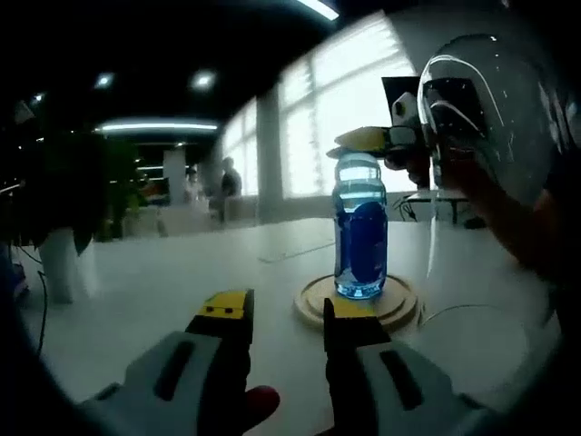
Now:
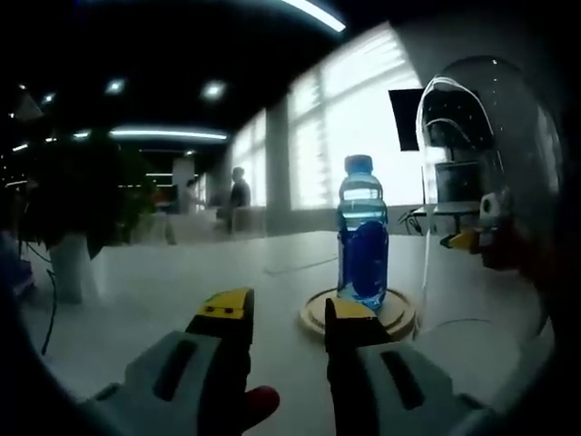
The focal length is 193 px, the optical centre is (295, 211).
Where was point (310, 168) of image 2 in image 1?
[302, 156]
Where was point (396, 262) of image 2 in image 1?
[392, 248]
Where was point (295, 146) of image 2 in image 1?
[286, 134]
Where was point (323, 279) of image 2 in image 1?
[320, 265]
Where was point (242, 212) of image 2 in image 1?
[234, 201]
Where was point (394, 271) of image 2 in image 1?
[393, 257]
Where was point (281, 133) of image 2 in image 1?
[272, 122]
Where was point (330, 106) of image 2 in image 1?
[323, 94]
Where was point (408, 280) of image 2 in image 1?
[409, 266]
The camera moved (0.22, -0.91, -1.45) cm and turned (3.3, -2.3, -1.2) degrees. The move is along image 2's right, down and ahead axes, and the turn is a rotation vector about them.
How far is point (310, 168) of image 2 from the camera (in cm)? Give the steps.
Match in image 1: (302, 156)
Lens distortion: small
Without the rotation = (302, 156) rotated by (-3.3, 2.3, 1.2) degrees = (311, 168)
Parallax in x = 311 - 310 = 1 px, too small to triangulate
Depth ≈ 223.4 cm
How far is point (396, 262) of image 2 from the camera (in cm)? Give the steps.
Match in image 1: (392, 248)
Lens distortion: too large to triangulate
Depth ≈ 48.3 cm
